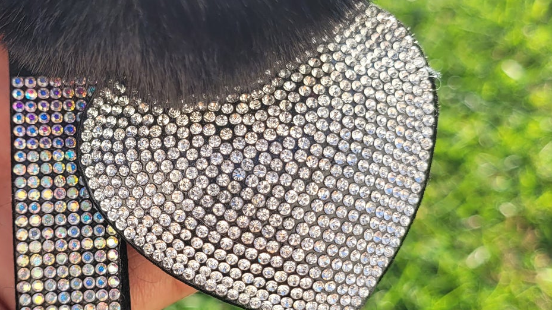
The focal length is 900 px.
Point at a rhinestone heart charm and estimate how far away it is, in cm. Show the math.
Location: (277, 175)
Edge pixels: (109, 220), (432, 133)
Size in pixels = √((432 - 109)² + (220 - 133)²) = 335 px
True size ≈ 5.7 cm
Distance from the camera = focal length · true size / size in pixels = 900 · 5.7 / 335 = 15.3 cm
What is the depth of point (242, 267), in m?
0.152
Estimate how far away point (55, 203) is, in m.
0.158
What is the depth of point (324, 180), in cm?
15.4
